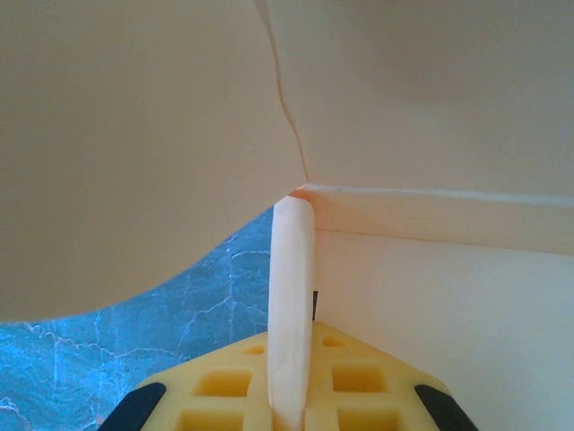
From this vantage point, how far off is the spot at [438, 324]?
(A) 3.5 in
(B) 5.1 in
(A)
I need the actual distance from the spot at [438, 324] to the spot at [21, 398], not the on-screen one.
(A) 5.3 in
(B) 10.6 in
(C) 7.5 in
(A)
How far is the spot at [512, 338] from where the picture was taken?
(A) 3.3 in
(B) 2.2 in
(C) 5.0 in
(D) 7.5 in
(A)
Give an estimate of the distance between the spot at [444, 367] and the spot at [533, 406].
0.8 in
what depth is the spot at [349, 267] at
(A) 3.7 in
(B) 7.5 in
(A)
I need the actual distance from the spot at [349, 267] to the spot at [512, 338], not the on-screen one.
(A) 5.5 in
(B) 1.7 in
(C) 0.9 in
(D) 3.0 in
(B)
Distance from camera: which is greater, the spot at [21, 398] or the spot at [444, 367]?
(A) the spot at [444, 367]
(B) the spot at [21, 398]
(B)
